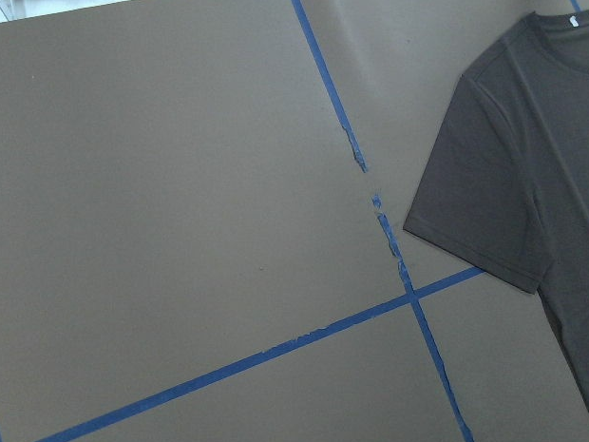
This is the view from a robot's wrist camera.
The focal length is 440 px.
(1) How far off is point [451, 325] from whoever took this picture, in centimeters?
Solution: 47 centimeters
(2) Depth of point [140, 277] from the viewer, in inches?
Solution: 17 inches
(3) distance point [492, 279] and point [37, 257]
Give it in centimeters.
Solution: 47 centimeters
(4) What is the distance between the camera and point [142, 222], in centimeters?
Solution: 43 centimeters
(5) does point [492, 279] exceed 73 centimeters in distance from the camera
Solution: No
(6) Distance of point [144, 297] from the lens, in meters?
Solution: 0.42 meters
